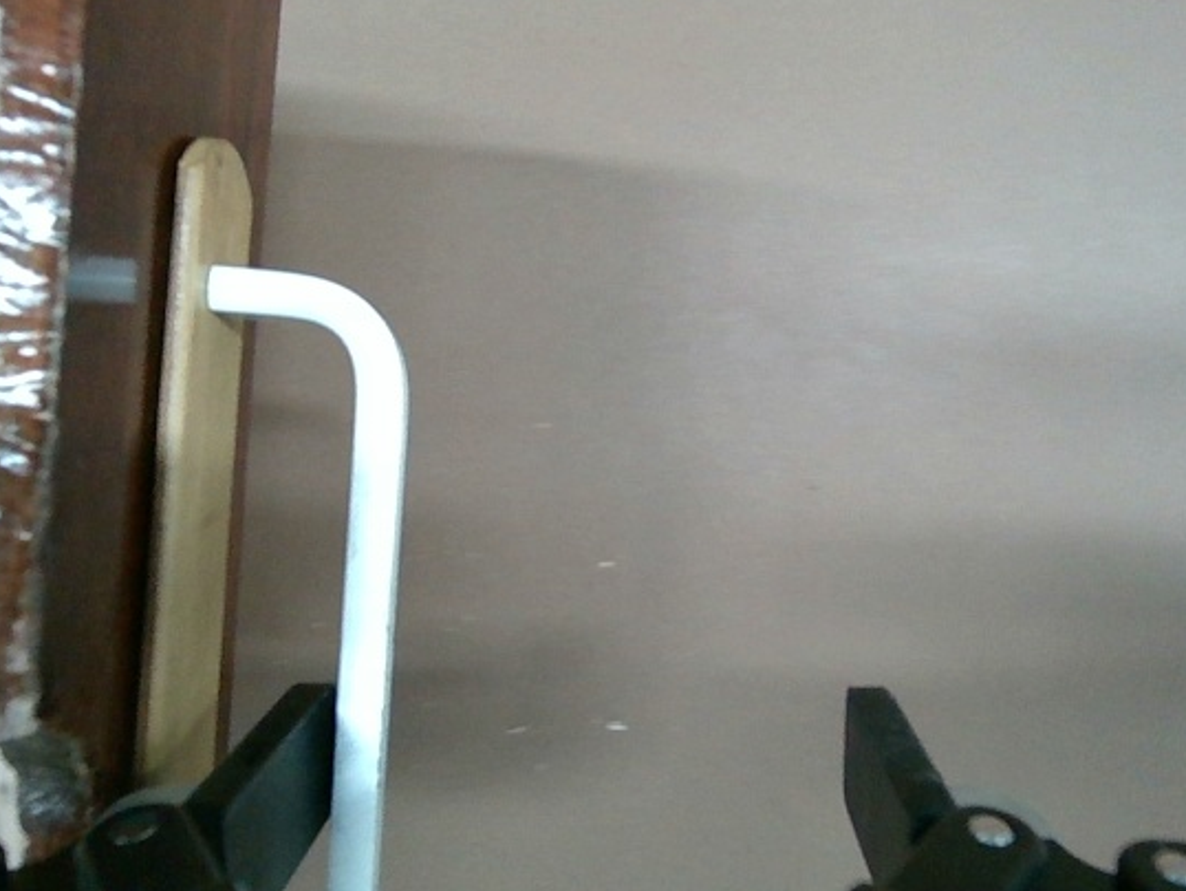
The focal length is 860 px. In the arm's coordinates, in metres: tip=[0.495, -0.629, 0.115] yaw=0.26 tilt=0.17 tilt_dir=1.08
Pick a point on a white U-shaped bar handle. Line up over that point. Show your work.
White U-shaped bar handle: at (236, 290)
Where the gripper would land: (577, 608)
Gap right in the image ~ -0.054 m
Gap up in the image ~ 0.080 m
Image right, in the arm's axes = (cos(yaw), sin(yaw)) = (cos(0.26), sin(0.26)) = (0.966, 0.257)
Image up, in the arm's axes = (-sin(yaw), cos(yaw)) = (-0.257, 0.966)
Move = gap right * image right + gap up * image up = -0.054 * (0.966, 0.257) + 0.080 * (-0.257, 0.966) = (-0.073, 0.063) m
Goal = tip + move = (0.495, -0.629) + (-0.073, 0.063) = (0.422, -0.566) m
Distance to move = sqrt((-0.073)**2 + 0.063**2) = 0.096 m
Already lined up (within 0.02 m)? 0.096 >= 0.02, so no
